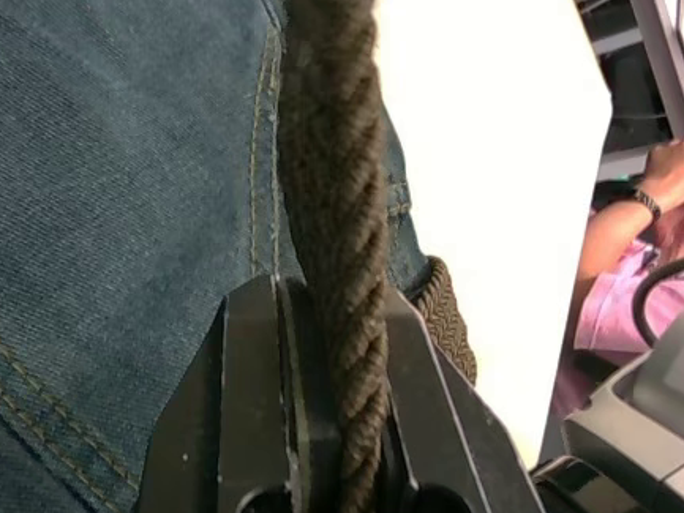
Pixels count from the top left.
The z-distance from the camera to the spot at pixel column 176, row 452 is 5.9 cm.
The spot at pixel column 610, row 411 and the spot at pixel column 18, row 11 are 16.0 cm apart.
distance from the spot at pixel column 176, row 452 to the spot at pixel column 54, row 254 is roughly 9.5 cm
